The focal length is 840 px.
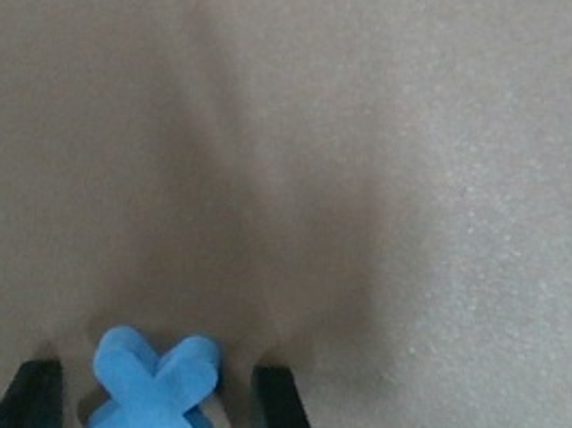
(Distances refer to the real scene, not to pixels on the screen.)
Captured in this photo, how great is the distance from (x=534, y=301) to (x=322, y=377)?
0.131ft

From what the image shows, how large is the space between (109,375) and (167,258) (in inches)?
0.90

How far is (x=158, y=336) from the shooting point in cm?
15.4

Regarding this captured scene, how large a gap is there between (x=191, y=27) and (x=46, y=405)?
72mm

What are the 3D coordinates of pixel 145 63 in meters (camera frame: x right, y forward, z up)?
(-0.024, 0.138, 0.025)

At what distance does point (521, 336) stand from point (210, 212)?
0.06 metres

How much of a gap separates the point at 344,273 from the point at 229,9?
0.165 ft

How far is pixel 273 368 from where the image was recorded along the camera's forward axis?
158mm

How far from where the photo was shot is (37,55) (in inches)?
5.36

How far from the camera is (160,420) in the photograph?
0.15m

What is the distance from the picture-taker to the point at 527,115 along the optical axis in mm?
144

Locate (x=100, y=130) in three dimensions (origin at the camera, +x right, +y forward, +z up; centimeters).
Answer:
(-3.2, 14.1, 1.4)

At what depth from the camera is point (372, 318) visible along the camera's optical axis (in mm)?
154

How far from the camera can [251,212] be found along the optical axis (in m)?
0.15

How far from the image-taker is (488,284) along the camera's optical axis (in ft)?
0.50

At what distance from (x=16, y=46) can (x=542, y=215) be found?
9.5 centimetres

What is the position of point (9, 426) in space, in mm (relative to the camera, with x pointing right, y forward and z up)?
(-45, 136, -34)

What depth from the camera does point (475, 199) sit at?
0.15 metres
